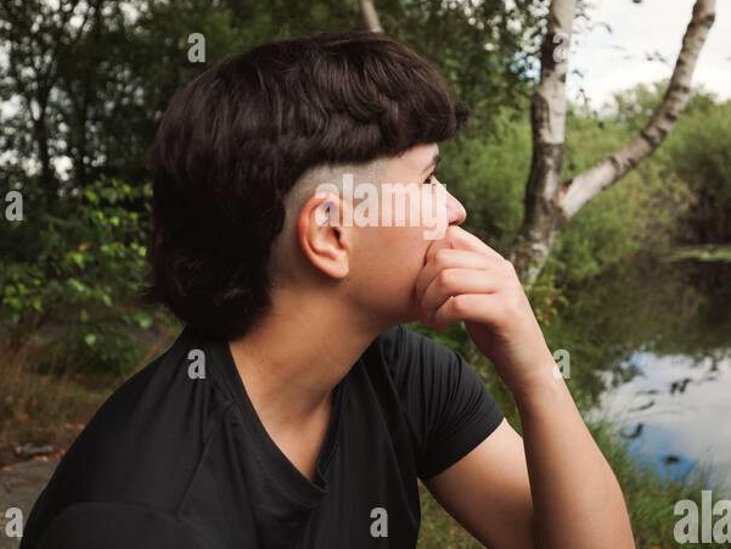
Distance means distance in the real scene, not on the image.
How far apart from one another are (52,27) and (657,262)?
11191 mm

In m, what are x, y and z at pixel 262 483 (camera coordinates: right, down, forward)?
(-0.16, 0.32, 1.46)

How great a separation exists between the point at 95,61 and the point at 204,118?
15.6 meters

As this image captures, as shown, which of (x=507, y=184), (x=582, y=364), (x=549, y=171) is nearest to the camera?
(x=549, y=171)

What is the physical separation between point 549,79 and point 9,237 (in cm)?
881

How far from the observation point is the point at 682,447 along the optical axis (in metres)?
6.59

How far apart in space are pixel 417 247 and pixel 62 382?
5078mm

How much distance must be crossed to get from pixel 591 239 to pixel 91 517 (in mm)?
15241

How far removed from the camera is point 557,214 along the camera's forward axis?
6.75 m

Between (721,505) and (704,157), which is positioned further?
(704,157)

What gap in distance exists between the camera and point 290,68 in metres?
1.65

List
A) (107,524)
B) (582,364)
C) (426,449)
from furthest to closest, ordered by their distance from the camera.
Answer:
1. (582,364)
2. (426,449)
3. (107,524)

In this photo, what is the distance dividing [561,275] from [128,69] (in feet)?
26.5

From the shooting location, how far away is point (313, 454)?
1.70m

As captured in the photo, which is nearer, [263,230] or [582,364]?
[263,230]

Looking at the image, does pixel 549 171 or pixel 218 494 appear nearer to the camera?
pixel 218 494

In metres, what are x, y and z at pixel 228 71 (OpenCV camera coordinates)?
(-0.24, -0.36, 1.70)

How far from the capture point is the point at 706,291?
43.2 feet

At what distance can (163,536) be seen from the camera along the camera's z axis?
1258mm

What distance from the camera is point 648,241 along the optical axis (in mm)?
17818

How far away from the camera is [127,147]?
16.4m

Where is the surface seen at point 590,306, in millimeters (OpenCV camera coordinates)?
(2912, 407, 12312)

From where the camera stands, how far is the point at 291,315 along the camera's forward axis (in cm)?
166
